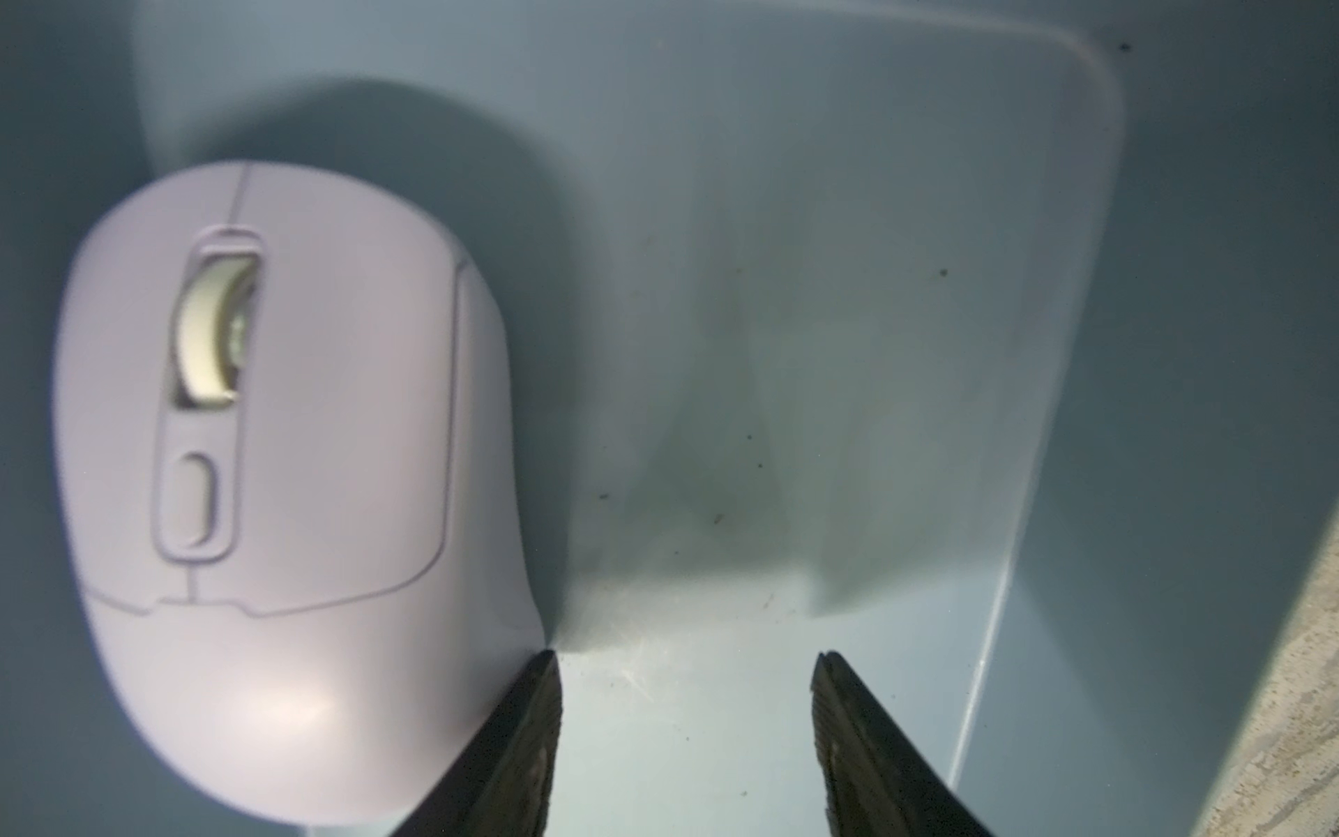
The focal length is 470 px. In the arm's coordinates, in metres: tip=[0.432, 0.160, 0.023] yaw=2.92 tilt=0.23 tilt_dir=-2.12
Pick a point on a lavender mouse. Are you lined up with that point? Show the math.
Lavender mouse: at (290, 493)
Spot straight below the gripper: (676, 631)
Offset right in the picture ≈ -0.052 m
Offset up in the picture ≈ 0.049 m
Picture right, in the arm's axes = (cos(yaw), sin(yaw)) = (cos(2.92), sin(2.92)) = (-0.976, 0.220)
Picture up, in the arm's axes = (-sin(yaw), cos(yaw)) = (-0.220, -0.976)
Move = offset right × picture right + offset up × picture up = -0.052 × (-0.976, 0.220) + 0.049 × (-0.220, -0.976) = (0.040, -0.059) m
Target = tip + move = (0.432, 0.160) + (0.040, -0.059) = (0.472, 0.101) m
Distance to move = √(0.040² + (-0.059)²) = 0.071 m
Lined up (within 0.02 m)? 0.071 ≥ 0.02, so no
